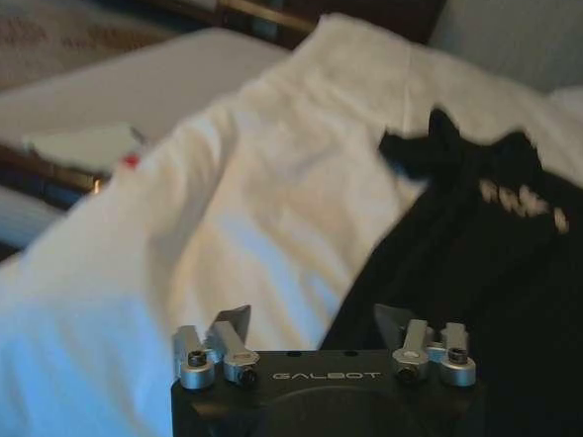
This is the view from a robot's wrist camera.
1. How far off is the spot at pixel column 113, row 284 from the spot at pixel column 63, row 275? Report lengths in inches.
That's roughly 1.4 inches.
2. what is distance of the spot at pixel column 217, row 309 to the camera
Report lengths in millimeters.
It's about 298 millimeters away.
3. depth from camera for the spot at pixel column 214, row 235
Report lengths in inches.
Depth: 14.2 inches.
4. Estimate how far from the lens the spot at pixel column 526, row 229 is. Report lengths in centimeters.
Roughly 45.6 centimeters from the viewpoint.
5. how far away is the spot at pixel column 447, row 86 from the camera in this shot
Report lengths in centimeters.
The spot at pixel column 447, row 86 sits about 106.0 centimeters away.
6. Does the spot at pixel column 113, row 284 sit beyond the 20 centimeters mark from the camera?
Yes
